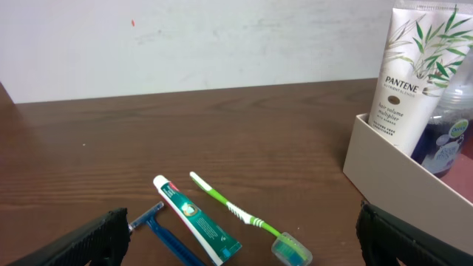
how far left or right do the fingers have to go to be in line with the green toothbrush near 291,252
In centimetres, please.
right 5
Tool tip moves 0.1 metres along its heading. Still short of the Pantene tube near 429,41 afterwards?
Yes.
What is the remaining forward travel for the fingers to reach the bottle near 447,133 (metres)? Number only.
0.16
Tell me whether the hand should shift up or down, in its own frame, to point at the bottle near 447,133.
down
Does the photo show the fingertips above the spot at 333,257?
Yes.
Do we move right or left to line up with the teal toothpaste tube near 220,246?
left
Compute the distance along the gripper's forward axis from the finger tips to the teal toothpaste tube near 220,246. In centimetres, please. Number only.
10
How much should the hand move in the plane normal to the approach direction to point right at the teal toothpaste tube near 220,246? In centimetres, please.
left 2; down 14
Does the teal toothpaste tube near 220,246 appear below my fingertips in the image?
Yes.
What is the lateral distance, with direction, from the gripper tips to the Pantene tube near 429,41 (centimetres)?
right 16
